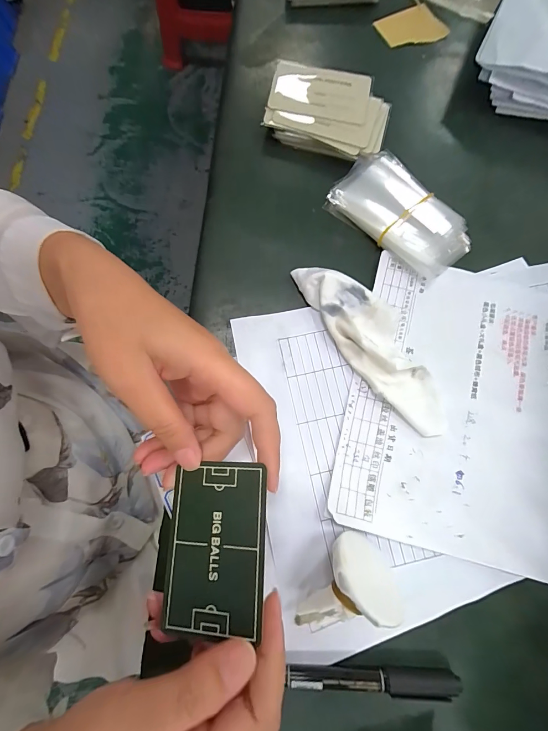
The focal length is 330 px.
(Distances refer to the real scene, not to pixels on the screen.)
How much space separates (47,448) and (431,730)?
347mm

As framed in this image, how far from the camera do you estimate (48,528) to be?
277 millimetres

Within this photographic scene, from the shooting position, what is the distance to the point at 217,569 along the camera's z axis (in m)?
0.173

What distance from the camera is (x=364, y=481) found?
9.17 inches

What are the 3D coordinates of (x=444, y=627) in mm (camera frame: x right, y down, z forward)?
(110, 170, 216)

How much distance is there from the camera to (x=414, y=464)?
0.779 ft

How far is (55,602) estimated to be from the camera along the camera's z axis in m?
0.303

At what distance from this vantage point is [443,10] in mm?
338

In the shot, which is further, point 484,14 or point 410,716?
point 484,14

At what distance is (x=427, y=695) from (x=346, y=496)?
0.121 m

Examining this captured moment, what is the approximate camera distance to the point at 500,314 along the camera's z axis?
0.862ft

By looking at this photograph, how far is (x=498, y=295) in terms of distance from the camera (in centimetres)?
26.6

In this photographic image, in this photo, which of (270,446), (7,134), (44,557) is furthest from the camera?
(7,134)

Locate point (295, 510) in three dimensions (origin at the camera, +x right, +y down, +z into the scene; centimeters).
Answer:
(1.5, 10.0, 23.1)

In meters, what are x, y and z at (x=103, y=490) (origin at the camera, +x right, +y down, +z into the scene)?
(-0.170, 0.125, 0.333)

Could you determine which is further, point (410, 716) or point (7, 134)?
point (7, 134)

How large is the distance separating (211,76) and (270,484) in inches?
63.45

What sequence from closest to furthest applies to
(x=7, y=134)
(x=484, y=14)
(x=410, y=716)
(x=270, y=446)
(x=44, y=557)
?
(x=270, y=446), (x=410, y=716), (x=44, y=557), (x=484, y=14), (x=7, y=134)

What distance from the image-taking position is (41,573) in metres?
0.276

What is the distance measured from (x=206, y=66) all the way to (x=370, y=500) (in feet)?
5.687

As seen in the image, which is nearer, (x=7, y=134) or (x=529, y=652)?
(x=529, y=652)

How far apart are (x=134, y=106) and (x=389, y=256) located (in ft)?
4.682

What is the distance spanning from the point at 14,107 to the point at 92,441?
1574 mm
